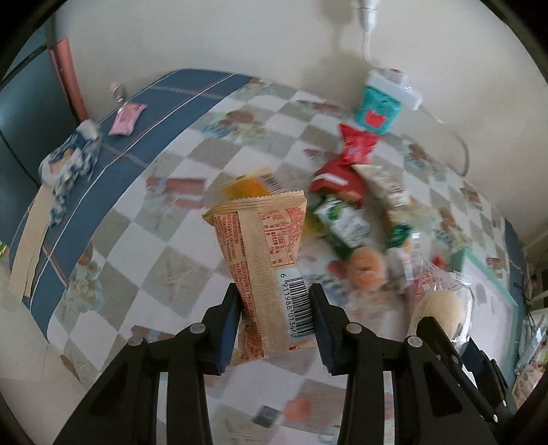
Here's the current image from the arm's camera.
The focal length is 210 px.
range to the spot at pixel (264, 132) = 323 millimeters
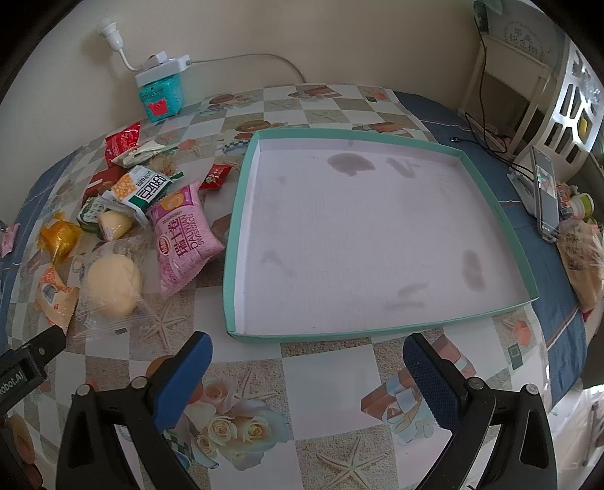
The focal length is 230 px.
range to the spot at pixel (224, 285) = 144 millimeters
